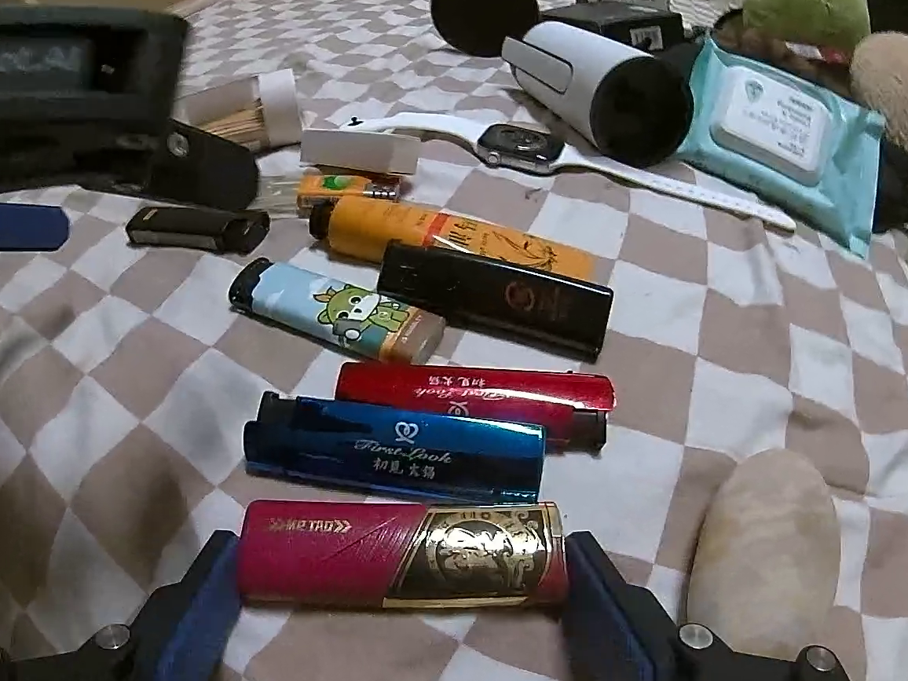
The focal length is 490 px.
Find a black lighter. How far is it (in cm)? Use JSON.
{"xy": [554, 311], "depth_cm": 14.9}
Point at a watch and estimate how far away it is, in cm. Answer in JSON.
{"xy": [507, 144], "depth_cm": 22.0}
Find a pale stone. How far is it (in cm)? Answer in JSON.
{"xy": [768, 549], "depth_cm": 8.8}
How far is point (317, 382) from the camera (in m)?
0.152
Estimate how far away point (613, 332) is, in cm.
15.5
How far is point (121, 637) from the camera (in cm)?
7.0
